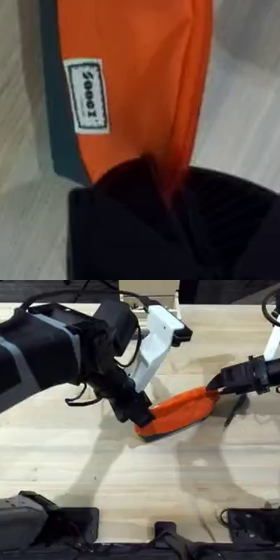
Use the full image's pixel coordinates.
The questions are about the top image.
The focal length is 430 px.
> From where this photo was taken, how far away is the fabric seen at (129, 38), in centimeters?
19.4 cm
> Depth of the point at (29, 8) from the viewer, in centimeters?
23.8 cm
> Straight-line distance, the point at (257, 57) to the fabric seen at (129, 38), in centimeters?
13.7 cm
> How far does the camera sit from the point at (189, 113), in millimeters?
180 mm
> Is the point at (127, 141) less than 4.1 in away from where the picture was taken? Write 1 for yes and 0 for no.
0
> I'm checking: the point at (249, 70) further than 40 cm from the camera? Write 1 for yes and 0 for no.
0
